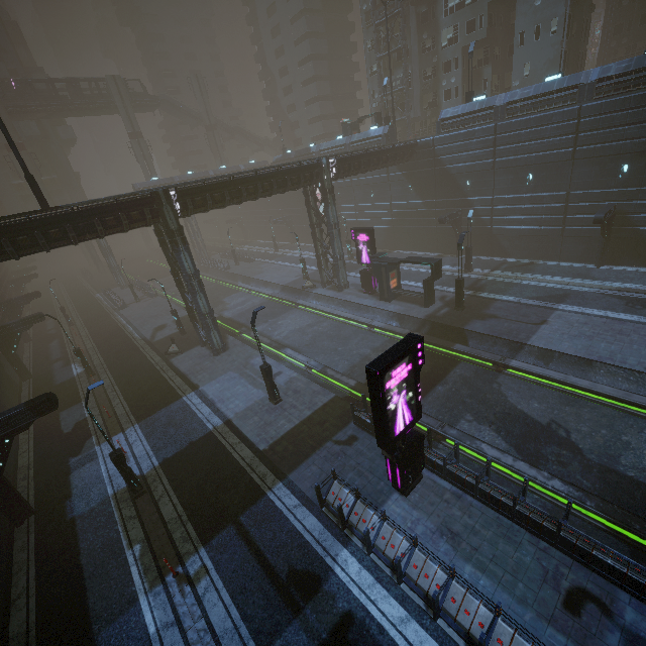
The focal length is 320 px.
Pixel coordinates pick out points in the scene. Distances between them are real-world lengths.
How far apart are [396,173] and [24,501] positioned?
40220 millimetres

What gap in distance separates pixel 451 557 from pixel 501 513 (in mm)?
2333

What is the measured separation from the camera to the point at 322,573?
10352 mm

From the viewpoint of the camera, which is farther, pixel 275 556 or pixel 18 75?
pixel 18 75

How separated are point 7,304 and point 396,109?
5364 cm

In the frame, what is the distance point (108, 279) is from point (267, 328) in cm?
4611

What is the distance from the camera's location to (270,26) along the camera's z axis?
195 ft

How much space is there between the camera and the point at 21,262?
69.1 metres

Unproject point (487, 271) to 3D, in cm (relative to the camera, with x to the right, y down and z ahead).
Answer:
(1528, -484, 3009)

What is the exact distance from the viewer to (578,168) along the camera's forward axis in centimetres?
2536

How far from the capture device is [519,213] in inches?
1163

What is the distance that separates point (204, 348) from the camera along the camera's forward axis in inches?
1041

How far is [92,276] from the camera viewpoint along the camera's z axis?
6241cm

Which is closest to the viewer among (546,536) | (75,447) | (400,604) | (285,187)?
(400,604)

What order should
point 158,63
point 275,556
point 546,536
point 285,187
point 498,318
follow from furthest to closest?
point 158,63 → point 285,187 → point 498,318 → point 275,556 → point 546,536

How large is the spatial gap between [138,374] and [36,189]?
13.3 metres

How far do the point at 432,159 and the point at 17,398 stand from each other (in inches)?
1656

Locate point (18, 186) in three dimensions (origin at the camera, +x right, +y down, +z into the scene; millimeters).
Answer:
(-53381, -23990, 56656)

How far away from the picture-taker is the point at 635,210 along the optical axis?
23.9 meters

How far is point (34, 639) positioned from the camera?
33.4ft

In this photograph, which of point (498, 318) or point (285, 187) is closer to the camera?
point (498, 318)

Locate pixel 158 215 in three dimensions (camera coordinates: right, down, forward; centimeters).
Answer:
(-1014, -665, 1997)
